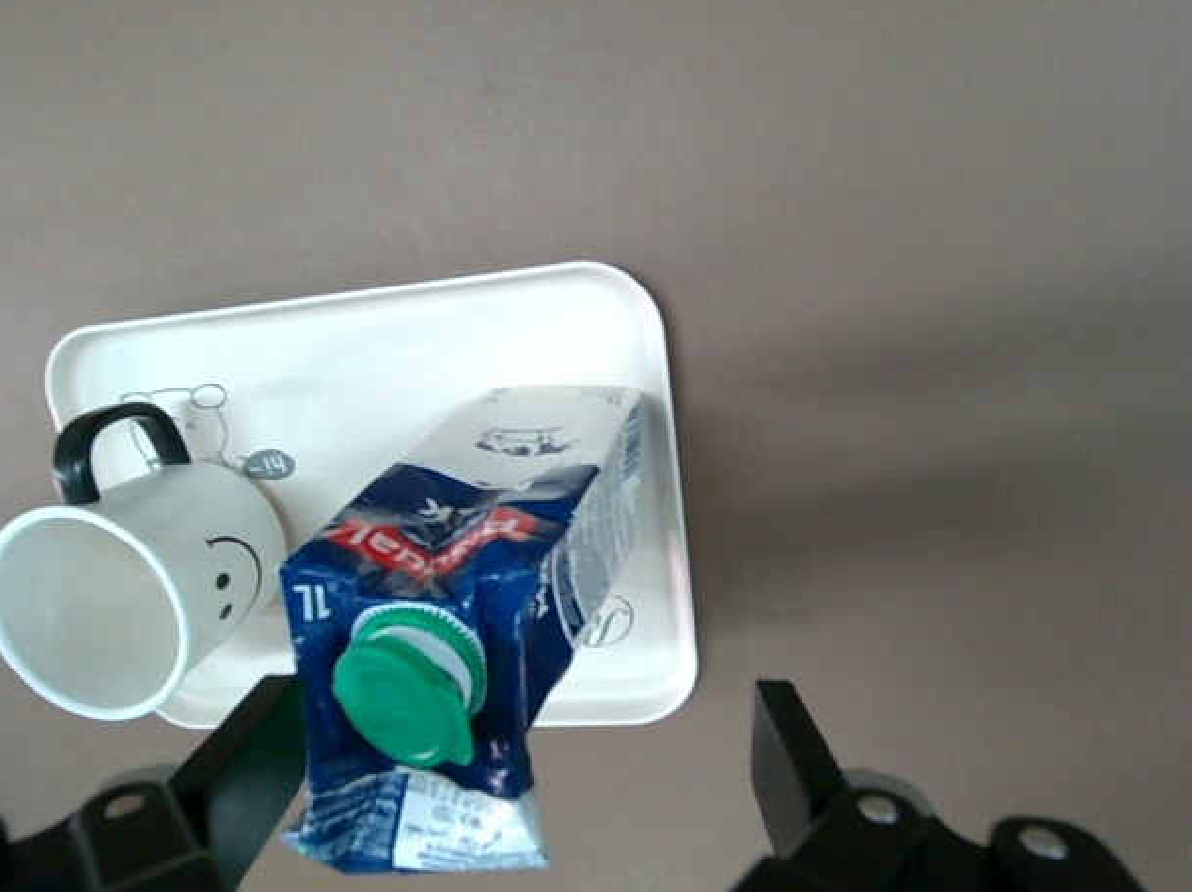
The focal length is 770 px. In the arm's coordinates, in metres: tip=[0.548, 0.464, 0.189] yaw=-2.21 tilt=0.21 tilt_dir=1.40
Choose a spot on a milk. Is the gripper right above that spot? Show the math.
Milk: at (469, 605)
Spot straight below the gripper: (556, 653)
Error right in the image ≈ -0.015 m
Error up in the image ≈ 0.019 m
Image right, in the arm's axes = (cos(yaw), sin(yaw)) = (cos(-2.21), sin(-2.21)) = (-0.597, -0.803)
Image up, in the arm's axes = (-sin(yaw), cos(yaw)) = (0.803, -0.597)
Move = error right · image right + error up · image up = -0.015 · (-0.597, -0.803) + 0.019 · (0.803, -0.597) = (0.024, 0.001) m
Goal = tip + move = (0.548, 0.464) + (0.024, 0.001) = (0.572, 0.465) m
Length of the move = √(0.024² + 0.001²) = 0.024 m
Lined up (within 0.02 m)? 0.024 ≥ 0.02, so no
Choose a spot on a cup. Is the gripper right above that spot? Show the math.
Cup: at (121, 601)
Spot straight below the gripper: (556, 653)
Error right in the image ≈ -0.233 m
Error up in the image ≈ -0.060 m (as if seen from straight overhead; perspective puts the point's pixel above the landing spot)
Image right, in the arm's axes = (cos(yaw), sin(yaw)) = (cos(-2.21), sin(-2.21)) = (-0.597, -0.803)
Image up, in the arm's axes = (-sin(yaw), cos(yaw)) = (0.803, -0.597)
Move = error right · image right + error up · image up = -0.233 · (-0.597, -0.803) + (-0.060) · (0.803, -0.597) = (0.091, 0.223) m
Goal = tip + move = (0.548, 0.464) + (0.091, 0.223) = (0.639, 0.687) m
Length of the move = √(0.091² + 0.223²) = 0.241 m
Lined up (within 0.02 m)? 0.241 ≥ 0.02, so no
